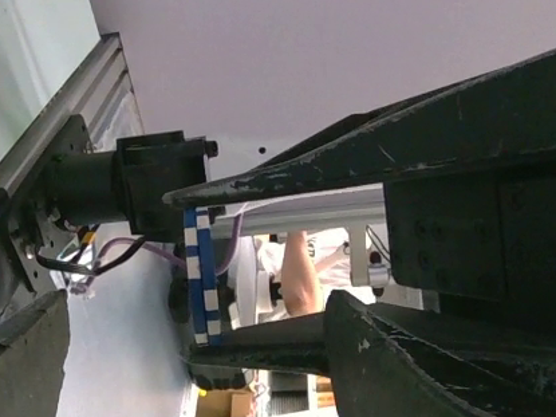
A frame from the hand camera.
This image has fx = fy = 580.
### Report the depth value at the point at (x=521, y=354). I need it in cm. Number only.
13.6

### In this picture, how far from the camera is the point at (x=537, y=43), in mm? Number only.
747

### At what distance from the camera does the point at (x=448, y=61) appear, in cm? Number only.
75.8

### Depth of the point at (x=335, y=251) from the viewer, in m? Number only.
1.442

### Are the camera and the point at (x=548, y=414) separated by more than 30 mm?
Yes

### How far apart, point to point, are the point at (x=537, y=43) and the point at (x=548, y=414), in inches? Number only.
30.0

